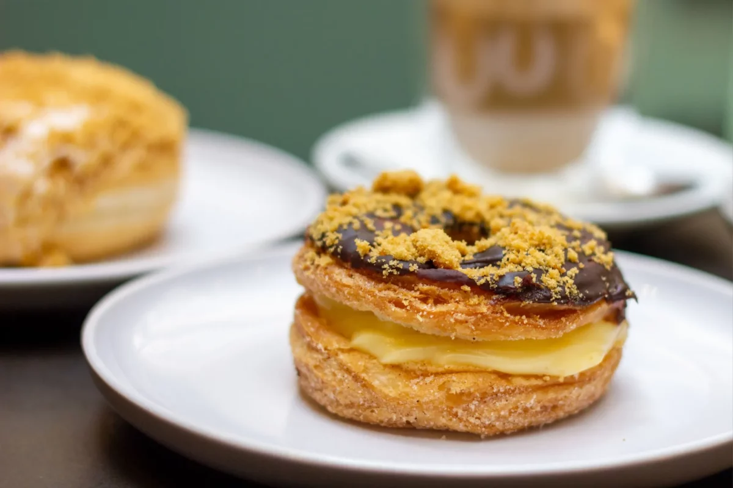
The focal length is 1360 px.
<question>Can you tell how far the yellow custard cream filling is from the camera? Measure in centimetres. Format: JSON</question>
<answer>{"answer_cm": 35.2}</answer>
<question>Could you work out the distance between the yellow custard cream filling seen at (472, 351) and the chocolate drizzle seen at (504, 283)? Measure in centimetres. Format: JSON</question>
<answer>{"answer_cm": 2.0}</answer>
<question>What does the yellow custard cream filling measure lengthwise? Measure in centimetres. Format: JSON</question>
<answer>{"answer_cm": 7.6}</answer>
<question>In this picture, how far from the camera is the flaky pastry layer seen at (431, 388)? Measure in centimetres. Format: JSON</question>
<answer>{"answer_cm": 35.0}</answer>
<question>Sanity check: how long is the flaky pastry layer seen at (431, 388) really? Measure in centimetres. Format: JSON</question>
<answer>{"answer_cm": 7.7}</answer>
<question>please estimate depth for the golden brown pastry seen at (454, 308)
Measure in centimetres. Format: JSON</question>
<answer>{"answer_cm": 34.5}</answer>
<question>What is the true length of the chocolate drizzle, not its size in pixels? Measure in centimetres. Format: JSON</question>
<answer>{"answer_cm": 8.3}</answer>
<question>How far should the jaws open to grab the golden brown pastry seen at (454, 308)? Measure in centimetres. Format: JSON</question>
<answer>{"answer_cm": 8.4}</answer>
